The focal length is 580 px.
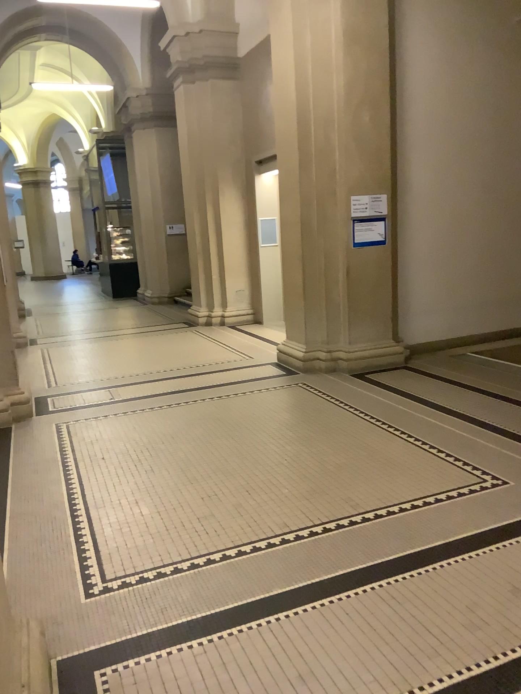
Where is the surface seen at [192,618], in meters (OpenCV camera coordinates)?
(-0.27, 1.11, 2.29)

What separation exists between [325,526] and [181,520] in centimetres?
76

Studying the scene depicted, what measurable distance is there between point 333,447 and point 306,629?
6.19 feet

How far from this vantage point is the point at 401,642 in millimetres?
2100

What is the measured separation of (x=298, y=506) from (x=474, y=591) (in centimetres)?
106

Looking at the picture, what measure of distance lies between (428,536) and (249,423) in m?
2.05

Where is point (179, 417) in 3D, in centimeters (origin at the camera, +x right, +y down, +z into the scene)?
(-67, 66, 484)

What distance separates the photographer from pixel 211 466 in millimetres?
3809

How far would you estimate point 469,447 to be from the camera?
3850mm

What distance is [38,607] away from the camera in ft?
7.85

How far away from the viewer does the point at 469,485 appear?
3299 millimetres

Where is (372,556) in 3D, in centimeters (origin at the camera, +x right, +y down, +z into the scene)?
(52, 100, 266)

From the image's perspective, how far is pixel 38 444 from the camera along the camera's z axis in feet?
14.3

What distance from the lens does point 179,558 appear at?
271 cm

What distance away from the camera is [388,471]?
11.7 feet

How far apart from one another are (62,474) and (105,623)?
1.64m

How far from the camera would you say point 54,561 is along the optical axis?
8.94 feet
